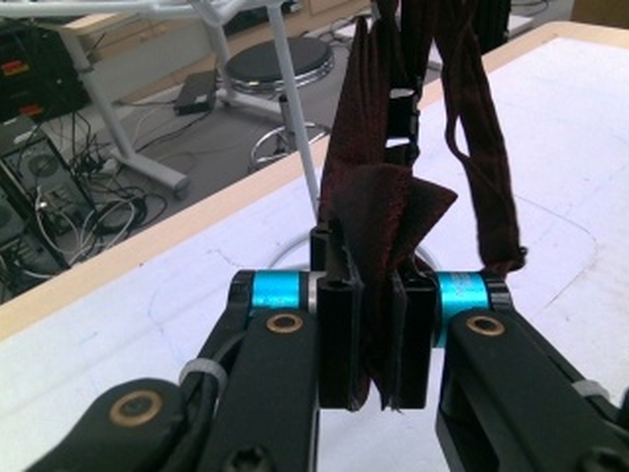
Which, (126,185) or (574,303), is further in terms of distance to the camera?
(126,185)

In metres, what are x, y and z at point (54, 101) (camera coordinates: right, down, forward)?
(-1.411, -0.730, 2.301)

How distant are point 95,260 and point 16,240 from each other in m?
1.077

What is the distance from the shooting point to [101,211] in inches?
60.75

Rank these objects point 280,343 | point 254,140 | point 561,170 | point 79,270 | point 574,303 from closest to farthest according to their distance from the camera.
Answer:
point 280,343
point 574,303
point 561,170
point 79,270
point 254,140

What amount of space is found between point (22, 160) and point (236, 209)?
4.173 ft

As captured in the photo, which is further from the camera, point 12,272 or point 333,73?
point 333,73

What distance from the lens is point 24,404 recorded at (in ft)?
0.916

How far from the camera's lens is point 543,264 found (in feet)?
0.967

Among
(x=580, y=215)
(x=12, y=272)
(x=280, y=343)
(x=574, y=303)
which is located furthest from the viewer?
(x=12, y=272)

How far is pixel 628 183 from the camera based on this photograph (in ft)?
1.118

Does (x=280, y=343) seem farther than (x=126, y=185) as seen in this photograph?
No

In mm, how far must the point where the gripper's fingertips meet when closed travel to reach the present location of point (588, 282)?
238

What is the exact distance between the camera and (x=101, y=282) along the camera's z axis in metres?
0.378

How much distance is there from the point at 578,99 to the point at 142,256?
47.1 cm

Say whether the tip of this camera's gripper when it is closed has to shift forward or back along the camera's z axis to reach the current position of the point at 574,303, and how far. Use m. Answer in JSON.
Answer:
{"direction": "forward", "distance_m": 0.155}

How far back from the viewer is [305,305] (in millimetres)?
86

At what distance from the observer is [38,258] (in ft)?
4.306

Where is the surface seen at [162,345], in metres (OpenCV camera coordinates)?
(-0.106, 0.076, 0.296)

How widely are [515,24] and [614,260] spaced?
96.71 inches

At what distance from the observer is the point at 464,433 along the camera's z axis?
0.233 ft

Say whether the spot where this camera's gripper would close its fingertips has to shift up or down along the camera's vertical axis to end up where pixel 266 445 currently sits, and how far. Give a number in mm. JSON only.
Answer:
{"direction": "down", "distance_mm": 17}

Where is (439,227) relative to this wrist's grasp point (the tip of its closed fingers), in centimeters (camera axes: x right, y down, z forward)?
(8.9, -1.4, 22.5)

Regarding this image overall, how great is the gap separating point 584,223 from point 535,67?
0.284 m

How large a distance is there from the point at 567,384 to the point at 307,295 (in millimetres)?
47

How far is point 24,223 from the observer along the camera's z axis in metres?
1.250

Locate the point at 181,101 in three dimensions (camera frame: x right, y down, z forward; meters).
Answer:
(-0.666, -0.676, 2.140)
